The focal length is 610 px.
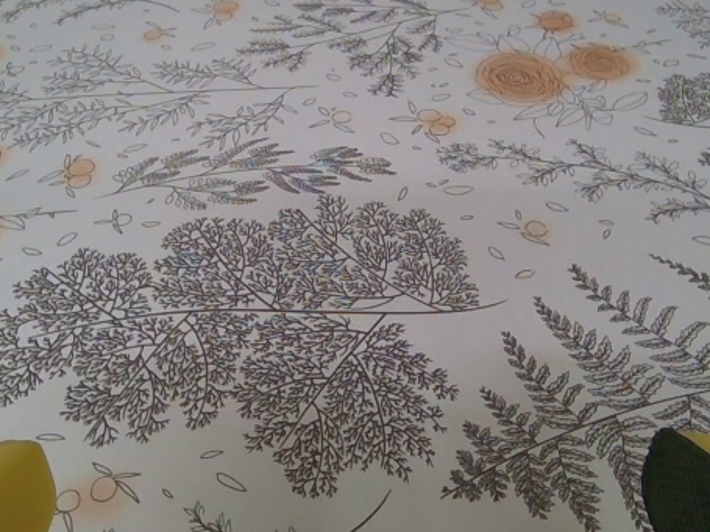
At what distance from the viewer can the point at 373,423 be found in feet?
0.569

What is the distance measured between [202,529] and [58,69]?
0.737 ft

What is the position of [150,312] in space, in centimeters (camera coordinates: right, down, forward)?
(-6.6, 1.5, 19.6)

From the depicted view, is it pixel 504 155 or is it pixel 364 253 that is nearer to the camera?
pixel 364 253

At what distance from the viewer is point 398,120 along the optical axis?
256 mm

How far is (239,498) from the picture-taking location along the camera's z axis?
0.526ft

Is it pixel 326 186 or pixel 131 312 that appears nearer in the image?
pixel 131 312

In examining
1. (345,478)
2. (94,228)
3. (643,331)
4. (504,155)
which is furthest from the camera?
(504,155)

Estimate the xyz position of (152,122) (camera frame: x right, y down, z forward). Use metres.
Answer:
(-0.086, -0.061, 0.255)

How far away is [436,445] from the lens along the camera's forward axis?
0.170m

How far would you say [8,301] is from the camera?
0.198 m

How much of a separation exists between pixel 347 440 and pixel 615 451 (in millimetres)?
73

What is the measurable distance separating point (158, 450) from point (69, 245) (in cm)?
8.7

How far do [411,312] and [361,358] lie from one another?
2.3cm

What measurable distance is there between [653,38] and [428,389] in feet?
0.753

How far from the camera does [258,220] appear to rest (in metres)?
0.221

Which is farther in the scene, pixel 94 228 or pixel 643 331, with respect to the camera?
pixel 94 228

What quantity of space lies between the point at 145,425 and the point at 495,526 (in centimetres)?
9.8

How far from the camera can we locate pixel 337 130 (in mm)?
252

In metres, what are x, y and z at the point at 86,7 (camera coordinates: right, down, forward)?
(-0.144, -0.138, 0.315)

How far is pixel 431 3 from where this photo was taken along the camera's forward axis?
0.317 meters

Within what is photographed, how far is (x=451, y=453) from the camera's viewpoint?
168mm

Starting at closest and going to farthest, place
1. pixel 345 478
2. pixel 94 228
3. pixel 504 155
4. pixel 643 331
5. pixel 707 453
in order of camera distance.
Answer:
pixel 707 453, pixel 345 478, pixel 643 331, pixel 94 228, pixel 504 155
